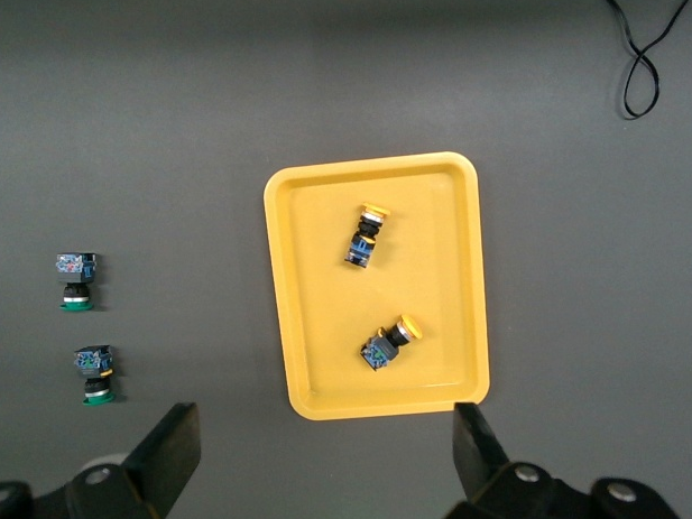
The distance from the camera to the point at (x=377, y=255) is twenty-three inches.
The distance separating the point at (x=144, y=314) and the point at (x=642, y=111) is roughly twenty-eight inches.
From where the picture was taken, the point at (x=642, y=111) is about twenty-one inches away.
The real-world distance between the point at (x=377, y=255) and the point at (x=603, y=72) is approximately fourteen inches.
